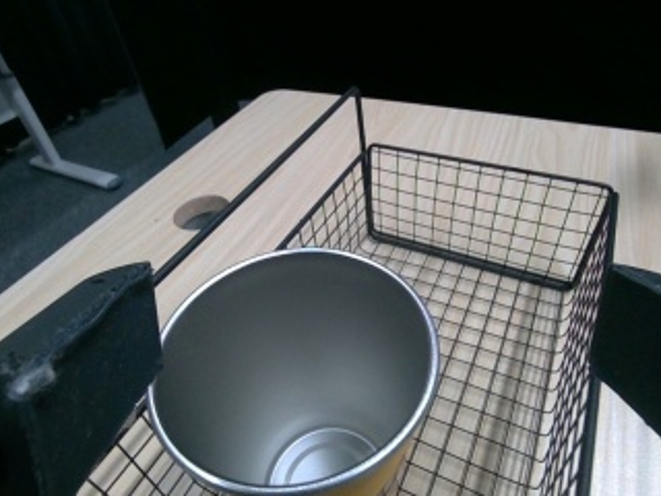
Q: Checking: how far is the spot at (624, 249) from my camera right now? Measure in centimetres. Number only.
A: 31.0
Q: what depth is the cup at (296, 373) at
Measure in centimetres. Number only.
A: 19.9
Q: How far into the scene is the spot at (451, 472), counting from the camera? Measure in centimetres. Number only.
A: 21.1
